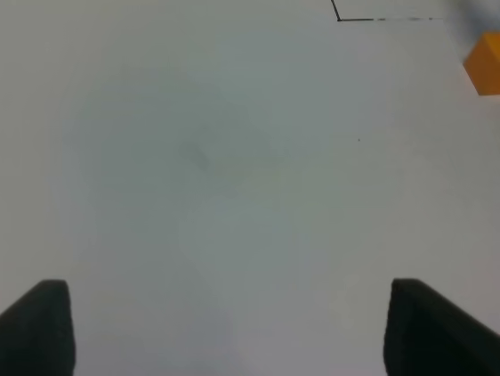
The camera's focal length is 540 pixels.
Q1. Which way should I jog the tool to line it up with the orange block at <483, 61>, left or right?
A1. The answer is right.

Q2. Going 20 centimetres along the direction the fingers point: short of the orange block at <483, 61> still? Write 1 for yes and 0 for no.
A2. 1

